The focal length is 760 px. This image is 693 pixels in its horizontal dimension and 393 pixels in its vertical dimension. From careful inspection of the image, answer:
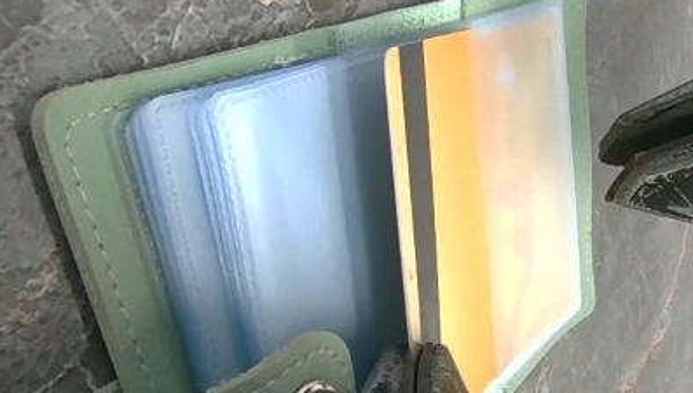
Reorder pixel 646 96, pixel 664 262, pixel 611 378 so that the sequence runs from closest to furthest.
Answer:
pixel 611 378
pixel 646 96
pixel 664 262

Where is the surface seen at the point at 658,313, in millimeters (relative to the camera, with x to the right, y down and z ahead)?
(134, 50, 308)

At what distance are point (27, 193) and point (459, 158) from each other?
90 mm

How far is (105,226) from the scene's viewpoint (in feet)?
0.354

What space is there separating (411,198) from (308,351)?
0.131ft

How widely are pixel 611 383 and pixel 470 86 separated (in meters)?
0.151

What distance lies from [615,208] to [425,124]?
140mm

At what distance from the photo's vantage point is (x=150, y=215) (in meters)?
0.113

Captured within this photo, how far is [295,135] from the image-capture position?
5.01 inches

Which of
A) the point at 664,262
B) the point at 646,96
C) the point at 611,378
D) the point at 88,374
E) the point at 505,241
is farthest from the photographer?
the point at 664,262

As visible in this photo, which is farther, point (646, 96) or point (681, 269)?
point (681, 269)

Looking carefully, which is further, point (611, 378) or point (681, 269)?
point (681, 269)

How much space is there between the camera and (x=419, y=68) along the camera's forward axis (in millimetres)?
150

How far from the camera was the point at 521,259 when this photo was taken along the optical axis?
7.52 inches

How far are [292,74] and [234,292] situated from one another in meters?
0.038

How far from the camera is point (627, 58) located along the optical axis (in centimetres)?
26.8

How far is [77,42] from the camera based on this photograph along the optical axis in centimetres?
10.8

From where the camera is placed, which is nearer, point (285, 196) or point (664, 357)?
point (285, 196)

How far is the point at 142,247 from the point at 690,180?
0.122m

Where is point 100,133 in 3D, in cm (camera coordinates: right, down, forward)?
(-3.3, -0.8, 10.8)

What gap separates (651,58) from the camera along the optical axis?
0.288 meters

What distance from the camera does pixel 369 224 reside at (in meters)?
0.138

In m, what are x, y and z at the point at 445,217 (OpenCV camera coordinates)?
(0.021, 0.005, 0.157)
